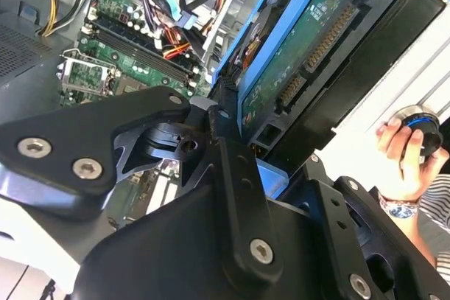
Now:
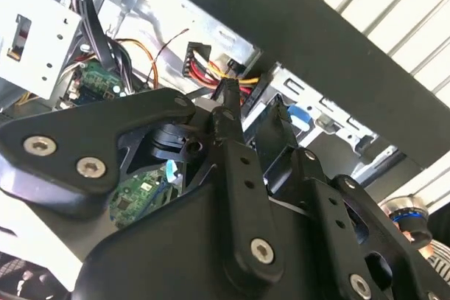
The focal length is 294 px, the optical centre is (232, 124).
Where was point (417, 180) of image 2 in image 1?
[421, 84]
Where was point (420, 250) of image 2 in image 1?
[433, 154]
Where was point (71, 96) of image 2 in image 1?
[90, 18]
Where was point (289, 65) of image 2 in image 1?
out of view
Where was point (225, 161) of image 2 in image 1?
on the gripper
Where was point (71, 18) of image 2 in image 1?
out of view
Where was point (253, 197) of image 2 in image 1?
on the gripper
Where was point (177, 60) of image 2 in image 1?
out of view
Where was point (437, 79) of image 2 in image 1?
out of view
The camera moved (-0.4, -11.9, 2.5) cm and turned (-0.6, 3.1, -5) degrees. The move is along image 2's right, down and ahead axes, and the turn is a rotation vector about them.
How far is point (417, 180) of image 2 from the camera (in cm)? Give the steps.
Match in image 1: (421, 84)
Lens distortion: small
Without the rotation = (421, 84) rotated by (0.6, -3.1, 5) degrees = (402, 98)
Disparity in y = 98 - 180 = -82 px
Pixels from centre = 98 - 124 = -26 px
Depth = (focal length * move down - pixels from centre * move ahead) / disparity = (294 * (-11.9) - (-26) * 2.5) / (-82) = (-3498.6 - (-65)) / (-82) = -3433.6 / (-82) = 41.9 cm
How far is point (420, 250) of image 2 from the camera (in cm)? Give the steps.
Match in image 1: (433, 154)
Lens distortion: small
Without the rotation = (433, 154) rotated by (0.6, -3.1, 5) degrees = (407, 166)
Disparity in y = 166 - 250 = -84 px
Pixels from centre = 166 - 124 = 42 px
Depth = (focal length * move down - pixels from centre * move ahead) / disparity = (294 * (-11.9) - 42 * 2.5) / (-84) = (-3498.6 - 105) / (-84) = -3603.6 / (-84) = 42.9 cm
